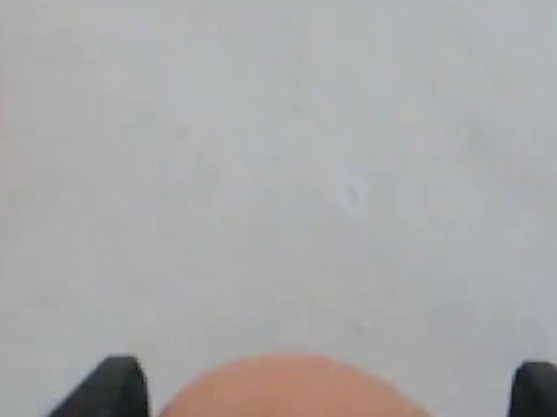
I'm wondering how far pixel 119,321 is from pixel 452,172. Give it in cm. Answer in a sentence.
=> It comes to 9.0 centimeters.
Looking at this photo, what's the depth of pixel 372,55? Give it in cm. Tell me briefly.
=> Maybe 22.8 centimeters.
For this image, determine the depth of pixel 452,172. Give it in cm. Tell me briefly.
=> Roughly 22.8 centimeters.
How far into the scene is pixel 119,321, counting from the camera? Give it in cm. Tell me briefly.
=> 23.5 centimeters or so.
Would pixel 359,21 be more than 47 centimeters from the camera in this shot? Return a boolean.
=> false
Camera distance of pixel 219,223? Give it in cm. Answer in a sentence.
=> The depth is 23.2 centimeters.
